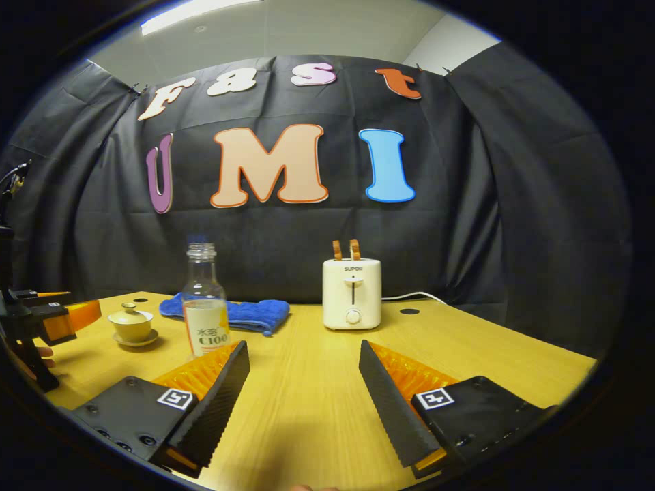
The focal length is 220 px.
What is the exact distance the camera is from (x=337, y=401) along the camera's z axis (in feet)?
0.619

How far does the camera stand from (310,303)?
2.237 feet

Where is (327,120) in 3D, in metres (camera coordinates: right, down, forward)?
(0.009, -0.495, 0.647)

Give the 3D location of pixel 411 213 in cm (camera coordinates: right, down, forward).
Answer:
(26.9, -11.5, 65.8)

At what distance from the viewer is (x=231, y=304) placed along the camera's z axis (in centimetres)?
50.8

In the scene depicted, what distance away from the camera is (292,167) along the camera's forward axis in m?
0.635

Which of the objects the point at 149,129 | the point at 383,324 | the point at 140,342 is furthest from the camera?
the point at 149,129

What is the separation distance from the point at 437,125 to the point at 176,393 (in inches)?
40.15

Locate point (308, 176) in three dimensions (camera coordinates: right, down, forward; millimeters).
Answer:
(-55, -243, 641)

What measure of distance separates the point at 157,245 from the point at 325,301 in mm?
659

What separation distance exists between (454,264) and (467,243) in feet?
0.327

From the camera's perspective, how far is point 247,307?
49.6 cm

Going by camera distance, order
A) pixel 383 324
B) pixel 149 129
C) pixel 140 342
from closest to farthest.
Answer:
pixel 140 342
pixel 383 324
pixel 149 129

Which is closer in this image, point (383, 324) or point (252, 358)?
point (252, 358)

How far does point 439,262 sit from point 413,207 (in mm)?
226

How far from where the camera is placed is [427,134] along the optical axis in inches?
26.45

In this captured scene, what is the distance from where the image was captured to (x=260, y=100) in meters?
0.636

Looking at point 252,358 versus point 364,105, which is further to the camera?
point 364,105

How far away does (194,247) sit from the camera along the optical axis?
24.7 centimetres

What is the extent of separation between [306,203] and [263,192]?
0.141 m

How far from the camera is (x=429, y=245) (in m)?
0.662

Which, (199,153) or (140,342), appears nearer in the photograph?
(140,342)

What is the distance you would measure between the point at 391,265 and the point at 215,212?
60.0 centimetres
